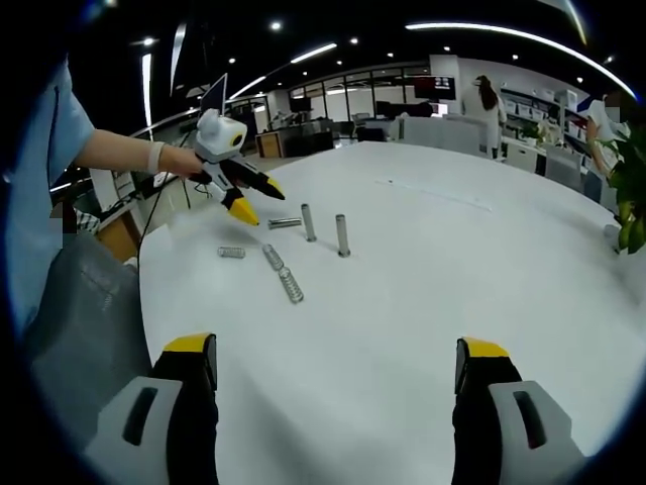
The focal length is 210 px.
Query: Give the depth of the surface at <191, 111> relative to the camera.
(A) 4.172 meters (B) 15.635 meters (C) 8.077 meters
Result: (A)
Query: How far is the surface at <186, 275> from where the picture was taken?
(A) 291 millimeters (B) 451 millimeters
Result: (A)
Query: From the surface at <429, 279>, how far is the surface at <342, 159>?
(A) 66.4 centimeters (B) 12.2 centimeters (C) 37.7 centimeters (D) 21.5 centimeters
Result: (A)
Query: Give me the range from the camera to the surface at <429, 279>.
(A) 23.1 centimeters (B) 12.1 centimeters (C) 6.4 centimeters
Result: (A)
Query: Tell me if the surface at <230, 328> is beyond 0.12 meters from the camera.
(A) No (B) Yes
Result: (B)
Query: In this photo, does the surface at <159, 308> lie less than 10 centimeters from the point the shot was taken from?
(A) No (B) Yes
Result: (A)
